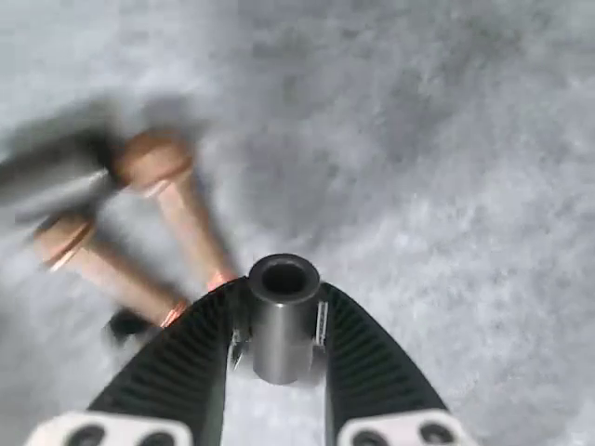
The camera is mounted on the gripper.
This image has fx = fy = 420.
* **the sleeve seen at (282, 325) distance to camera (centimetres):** 11
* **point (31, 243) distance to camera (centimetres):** 13
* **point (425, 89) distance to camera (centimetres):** 11
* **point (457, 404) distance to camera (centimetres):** 20
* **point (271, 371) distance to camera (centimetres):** 13
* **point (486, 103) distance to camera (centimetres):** 12
